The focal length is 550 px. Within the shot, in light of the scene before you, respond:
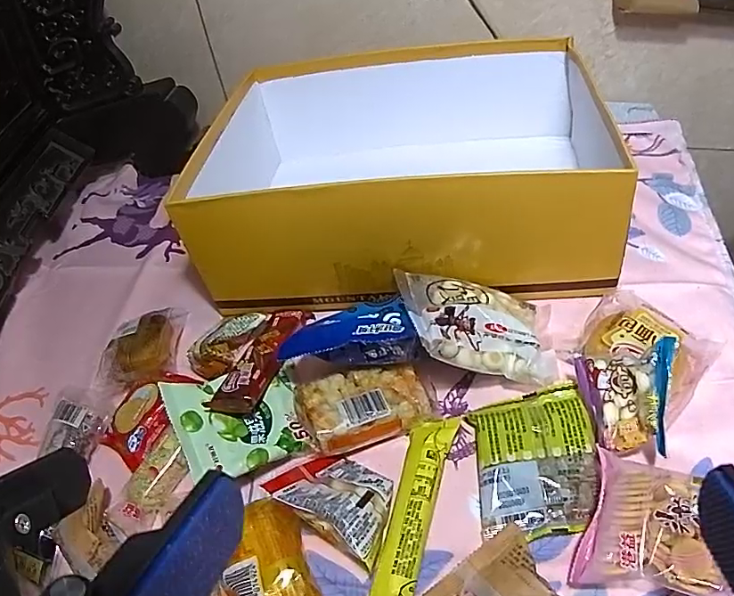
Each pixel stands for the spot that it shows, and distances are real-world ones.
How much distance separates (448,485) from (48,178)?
563 millimetres

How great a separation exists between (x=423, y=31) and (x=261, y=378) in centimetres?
42.9

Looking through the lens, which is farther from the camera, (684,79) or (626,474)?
(684,79)

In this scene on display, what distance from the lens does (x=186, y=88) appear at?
0.599 meters

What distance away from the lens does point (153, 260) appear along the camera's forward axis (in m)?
0.534

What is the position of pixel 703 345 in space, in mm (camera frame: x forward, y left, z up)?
(328, -231, -32)

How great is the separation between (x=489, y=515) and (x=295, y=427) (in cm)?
13.7

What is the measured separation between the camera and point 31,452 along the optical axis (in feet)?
1.329

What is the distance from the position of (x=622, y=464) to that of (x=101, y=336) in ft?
1.478

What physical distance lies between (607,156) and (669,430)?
0.207m

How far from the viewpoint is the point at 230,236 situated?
387 millimetres

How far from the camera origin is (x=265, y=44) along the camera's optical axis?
601 millimetres

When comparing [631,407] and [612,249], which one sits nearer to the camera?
[631,407]

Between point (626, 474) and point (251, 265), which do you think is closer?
point (626, 474)

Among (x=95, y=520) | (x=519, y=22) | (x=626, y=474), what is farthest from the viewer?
(x=519, y=22)

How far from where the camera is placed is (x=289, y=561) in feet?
0.892

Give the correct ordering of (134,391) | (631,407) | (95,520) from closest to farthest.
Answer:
(631,407), (95,520), (134,391)

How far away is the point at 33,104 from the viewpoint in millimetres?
563

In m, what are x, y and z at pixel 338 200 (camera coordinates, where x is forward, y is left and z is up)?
(0.351, 0.019, 0.063)

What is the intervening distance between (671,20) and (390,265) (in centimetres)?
45.0

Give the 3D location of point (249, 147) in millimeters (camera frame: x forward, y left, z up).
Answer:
(524, 120, 148)

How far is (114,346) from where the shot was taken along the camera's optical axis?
420 mm

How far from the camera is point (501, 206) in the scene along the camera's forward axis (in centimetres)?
33.9
